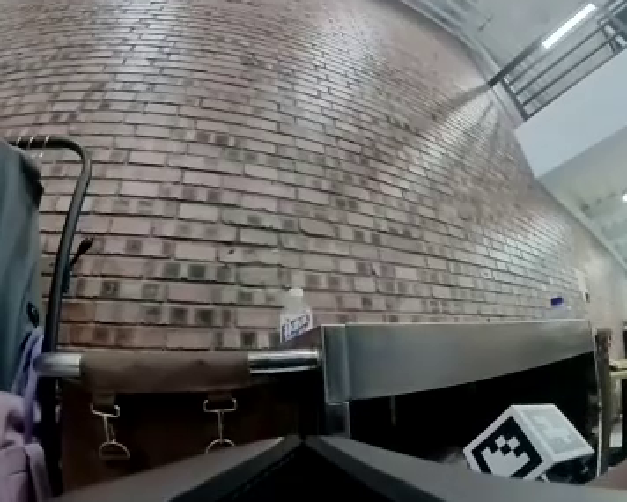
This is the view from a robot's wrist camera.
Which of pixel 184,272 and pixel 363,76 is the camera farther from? Pixel 363,76
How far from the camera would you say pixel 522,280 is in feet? ~4.5 feet
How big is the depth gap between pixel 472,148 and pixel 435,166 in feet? ~1.1 feet
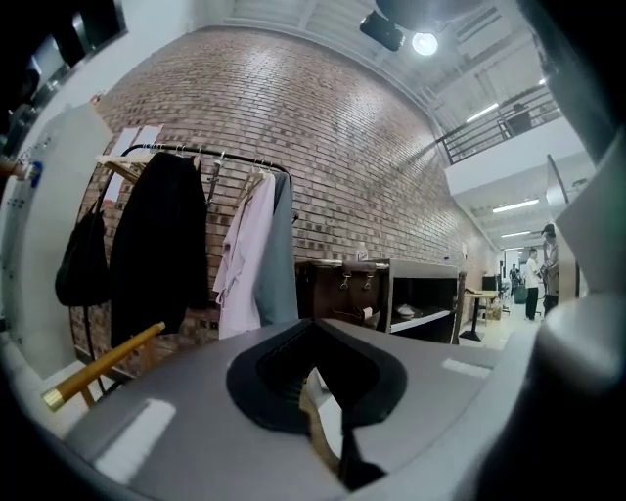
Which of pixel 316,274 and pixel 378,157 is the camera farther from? Pixel 378,157
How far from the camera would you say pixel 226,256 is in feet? ~2.2 feet
